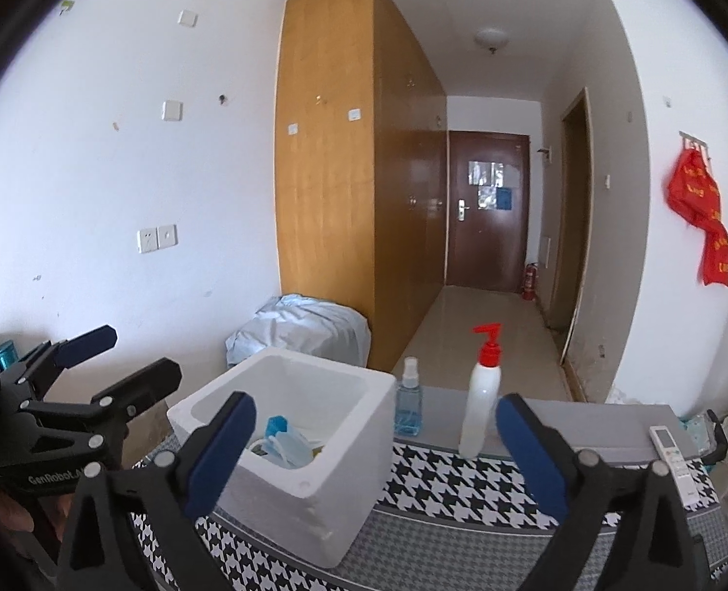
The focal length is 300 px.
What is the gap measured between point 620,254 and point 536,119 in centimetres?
274.6

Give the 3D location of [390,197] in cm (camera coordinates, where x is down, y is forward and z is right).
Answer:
(-53.5, 157.4, 14.2)

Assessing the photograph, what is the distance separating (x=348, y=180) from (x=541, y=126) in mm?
3068

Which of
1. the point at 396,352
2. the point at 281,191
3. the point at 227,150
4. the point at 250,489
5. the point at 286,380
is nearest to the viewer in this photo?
the point at 250,489

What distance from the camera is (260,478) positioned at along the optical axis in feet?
0.578

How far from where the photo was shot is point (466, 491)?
0.307 m

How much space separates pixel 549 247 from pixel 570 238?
0.506 metres

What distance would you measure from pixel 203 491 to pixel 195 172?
1.336m

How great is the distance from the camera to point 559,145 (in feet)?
6.976

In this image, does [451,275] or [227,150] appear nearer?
[227,150]

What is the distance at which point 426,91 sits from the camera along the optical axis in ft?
7.050

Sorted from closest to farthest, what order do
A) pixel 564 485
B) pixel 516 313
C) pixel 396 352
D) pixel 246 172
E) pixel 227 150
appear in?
pixel 564 485 < pixel 227 150 < pixel 246 172 < pixel 396 352 < pixel 516 313

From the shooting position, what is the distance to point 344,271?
1.537 m

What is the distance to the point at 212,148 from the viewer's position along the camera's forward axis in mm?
1106

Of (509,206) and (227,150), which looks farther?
(509,206)

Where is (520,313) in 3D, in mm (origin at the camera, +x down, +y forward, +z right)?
(174, 2883, 1660)

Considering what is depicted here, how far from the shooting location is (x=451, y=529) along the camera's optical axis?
0.838 ft

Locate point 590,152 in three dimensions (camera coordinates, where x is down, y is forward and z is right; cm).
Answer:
(-96.9, 138.1, 147.0)

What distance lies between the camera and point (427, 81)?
7.034 feet

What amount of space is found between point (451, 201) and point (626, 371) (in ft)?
9.828

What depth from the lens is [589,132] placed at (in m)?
1.322

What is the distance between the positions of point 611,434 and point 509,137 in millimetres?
3711

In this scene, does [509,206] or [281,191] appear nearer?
[281,191]
